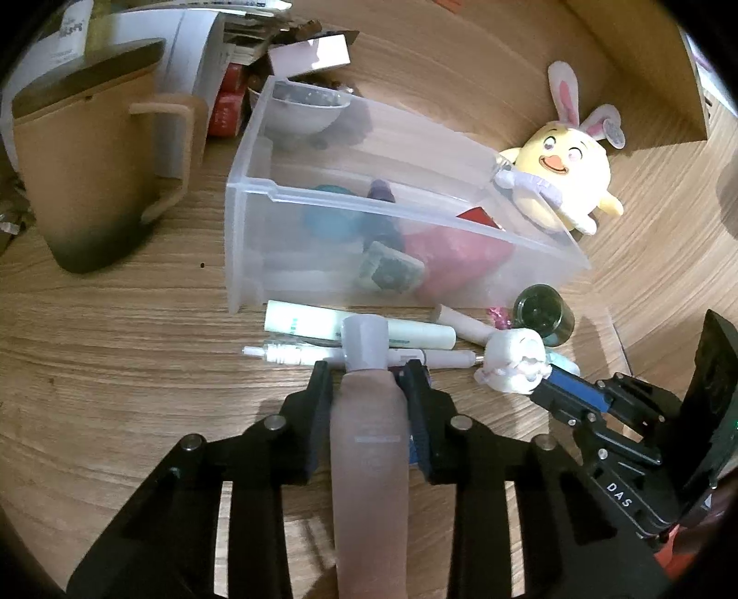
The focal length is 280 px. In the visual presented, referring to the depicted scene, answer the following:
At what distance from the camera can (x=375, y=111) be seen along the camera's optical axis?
200mm

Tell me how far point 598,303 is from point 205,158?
1.738ft

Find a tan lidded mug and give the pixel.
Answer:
(88, 171)

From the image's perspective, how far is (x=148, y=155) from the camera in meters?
0.096

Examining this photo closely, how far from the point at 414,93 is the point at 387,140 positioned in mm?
148

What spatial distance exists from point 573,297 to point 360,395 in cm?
33.4

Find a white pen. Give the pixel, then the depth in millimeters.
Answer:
(300, 356), 126 millimeters

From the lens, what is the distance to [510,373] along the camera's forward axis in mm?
143

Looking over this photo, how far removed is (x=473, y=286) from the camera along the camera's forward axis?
173 millimetres

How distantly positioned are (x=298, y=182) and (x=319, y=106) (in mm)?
67

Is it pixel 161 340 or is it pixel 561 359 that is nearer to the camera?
pixel 161 340

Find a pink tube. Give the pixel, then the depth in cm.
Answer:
(369,443), 10.0 cm

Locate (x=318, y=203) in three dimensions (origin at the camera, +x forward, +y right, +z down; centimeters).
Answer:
(8.9, -1.6, -3.1)

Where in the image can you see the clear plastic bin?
[258,194]

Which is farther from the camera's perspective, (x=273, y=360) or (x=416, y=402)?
(x=273, y=360)

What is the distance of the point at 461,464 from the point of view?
0.064 m

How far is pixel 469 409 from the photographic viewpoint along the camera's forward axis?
151 mm

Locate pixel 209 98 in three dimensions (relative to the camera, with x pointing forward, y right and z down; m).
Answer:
(0.150, -0.122, -0.152)

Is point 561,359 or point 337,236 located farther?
point 561,359

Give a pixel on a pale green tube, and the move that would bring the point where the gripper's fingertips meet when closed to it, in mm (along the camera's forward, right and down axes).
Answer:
(304, 320), offset (2, -31, -24)

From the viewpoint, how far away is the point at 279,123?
0.191 metres

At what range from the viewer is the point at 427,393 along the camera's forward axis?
0.095m
